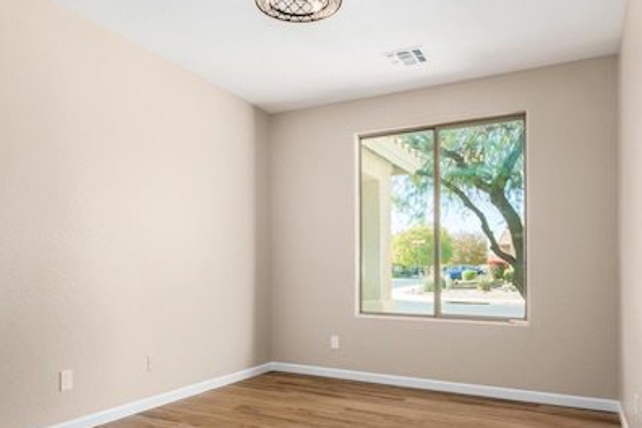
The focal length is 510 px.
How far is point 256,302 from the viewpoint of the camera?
502cm

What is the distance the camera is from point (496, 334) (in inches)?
166

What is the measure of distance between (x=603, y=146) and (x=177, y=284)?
3.43 m

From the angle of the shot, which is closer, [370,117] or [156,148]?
[156,148]

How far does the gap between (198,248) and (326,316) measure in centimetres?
145

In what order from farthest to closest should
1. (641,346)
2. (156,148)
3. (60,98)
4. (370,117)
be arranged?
(370,117) > (156,148) > (60,98) > (641,346)

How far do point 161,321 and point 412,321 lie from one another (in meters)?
2.19

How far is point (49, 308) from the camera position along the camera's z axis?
9.83 ft

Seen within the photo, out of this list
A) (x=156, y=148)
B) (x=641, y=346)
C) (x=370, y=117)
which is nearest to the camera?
(x=641, y=346)

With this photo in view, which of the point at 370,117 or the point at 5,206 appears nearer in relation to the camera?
the point at 5,206

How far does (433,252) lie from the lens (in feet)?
15.3

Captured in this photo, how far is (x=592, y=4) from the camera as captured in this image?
10.8 feet

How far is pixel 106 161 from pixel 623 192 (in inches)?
134

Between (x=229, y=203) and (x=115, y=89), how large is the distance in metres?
1.50

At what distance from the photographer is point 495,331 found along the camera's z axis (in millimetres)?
4225

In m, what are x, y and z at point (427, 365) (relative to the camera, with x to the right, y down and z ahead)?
(0.93, 1.34, 4.44)

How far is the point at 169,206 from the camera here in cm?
401

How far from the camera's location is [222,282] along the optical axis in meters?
4.57

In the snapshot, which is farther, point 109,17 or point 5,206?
point 109,17

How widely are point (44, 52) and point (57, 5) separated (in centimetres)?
32

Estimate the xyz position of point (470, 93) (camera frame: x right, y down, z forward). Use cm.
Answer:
(126, -100, 451)

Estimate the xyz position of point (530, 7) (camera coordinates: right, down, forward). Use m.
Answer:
(1.28, -1.25, 3.33)

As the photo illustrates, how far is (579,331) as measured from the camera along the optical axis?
3.94 metres
